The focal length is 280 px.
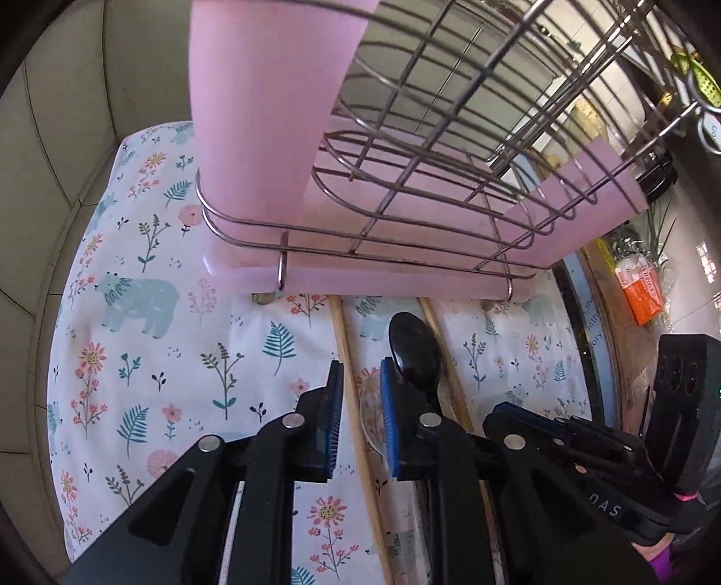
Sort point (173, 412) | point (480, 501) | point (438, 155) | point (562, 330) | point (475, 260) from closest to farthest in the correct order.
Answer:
point (480, 501) < point (438, 155) < point (173, 412) < point (475, 260) < point (562, 330)

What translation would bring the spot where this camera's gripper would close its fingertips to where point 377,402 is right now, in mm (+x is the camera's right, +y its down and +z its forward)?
(10, 32, 34)

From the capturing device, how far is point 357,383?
0.165 metres

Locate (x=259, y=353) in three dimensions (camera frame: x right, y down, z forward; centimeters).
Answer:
(-6.0, 3.4, 15.3)

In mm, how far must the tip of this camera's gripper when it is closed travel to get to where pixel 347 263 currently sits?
62

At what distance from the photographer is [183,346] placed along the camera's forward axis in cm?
13.7

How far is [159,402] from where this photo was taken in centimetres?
11.7

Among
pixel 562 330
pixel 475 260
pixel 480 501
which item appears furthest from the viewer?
pixel 562 330

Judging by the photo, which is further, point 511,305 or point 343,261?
point 511,305

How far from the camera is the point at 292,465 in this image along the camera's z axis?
0.065 meters

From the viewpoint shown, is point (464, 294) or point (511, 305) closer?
point (464, 294)

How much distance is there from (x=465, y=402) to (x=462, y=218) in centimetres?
14.5

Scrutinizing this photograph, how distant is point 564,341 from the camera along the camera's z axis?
0.256 m

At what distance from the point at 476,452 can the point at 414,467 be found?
0.019 metres

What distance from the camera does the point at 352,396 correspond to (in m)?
0.159

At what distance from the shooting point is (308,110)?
2.99 inches

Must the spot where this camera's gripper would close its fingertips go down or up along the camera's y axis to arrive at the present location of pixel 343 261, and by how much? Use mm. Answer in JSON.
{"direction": "up", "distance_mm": 55}

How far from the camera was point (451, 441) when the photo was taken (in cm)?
7.0

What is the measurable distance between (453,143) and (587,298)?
88.5 centimetres

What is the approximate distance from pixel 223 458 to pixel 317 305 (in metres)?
0.125

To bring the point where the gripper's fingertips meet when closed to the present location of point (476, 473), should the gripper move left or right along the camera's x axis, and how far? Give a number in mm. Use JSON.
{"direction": "right", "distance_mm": 30}

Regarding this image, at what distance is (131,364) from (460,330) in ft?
0.772

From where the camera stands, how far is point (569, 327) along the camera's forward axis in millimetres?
269

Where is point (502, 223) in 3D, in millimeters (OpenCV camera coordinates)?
(122, -63, 213)

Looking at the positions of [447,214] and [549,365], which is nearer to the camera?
[447,214]

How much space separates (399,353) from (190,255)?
153mm

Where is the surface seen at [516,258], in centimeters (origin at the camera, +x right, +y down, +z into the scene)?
(12.3, -3.0, 19.4)
